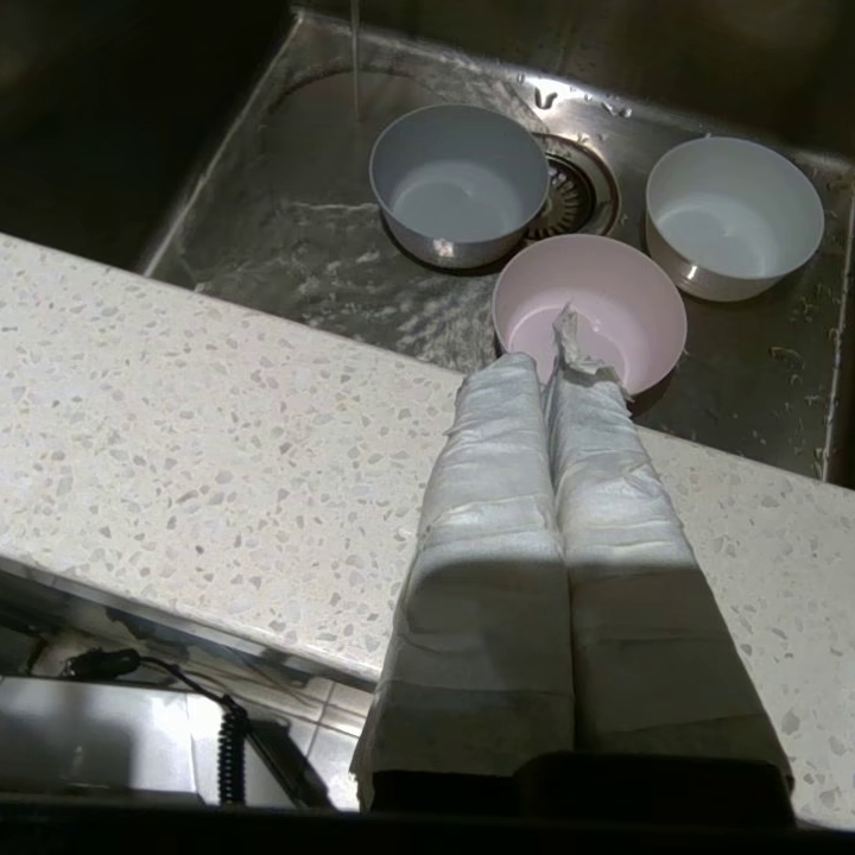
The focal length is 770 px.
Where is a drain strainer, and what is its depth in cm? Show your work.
Pixel: (581, 206)
Opposite edges: (548, 188), (618, 197)
Apparent span = sqrt((618 - 548)^2 + (197 - 188)^2) = 71 px
True span: about 5.2 cm
Distance from the camera = focal length * true span / apparent span = 770 * 5.2 / 71 = 56.4 cm
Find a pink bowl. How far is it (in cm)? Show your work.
Pixel: (586, 271)
Opposite edges: (493, 300), (686, 323)
Apparent span = sqrt((686 - 493)^2 + (323 - 300)^2) = 194 px
True span: about 12.9 cm
Distance from the camera = focal length * true span / apparent span = 770 * 12.9 / 194 = 51.2 cm
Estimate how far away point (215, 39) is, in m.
0.544
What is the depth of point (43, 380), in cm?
23.4
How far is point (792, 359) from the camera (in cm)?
53.0
